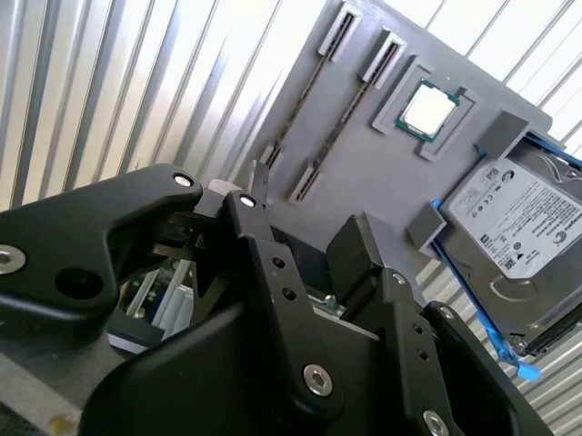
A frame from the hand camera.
Which of these two is further from the camera: the spot at 199,341, the spot at 275,29?
Options: the spot at 199,341 | the spot at 275,29
-> the spot at 275,29
Which has more distance from the camera: the spot at 383,278 or the spot at 424,182?
Options: the spot at 383,278 | the spot at 424,182
-> the spot at 424,182
Please determine whether the spot at 556,219 is closer to the camera than the spot at 126,34.
Options: Yes | No
-> Yes
I want to know how far the spot at 507,227 is from the camera.
Options: 6.7 centimetres | 24.5 centimetres | 12.8 centimetres
-> 24.5 centimetres
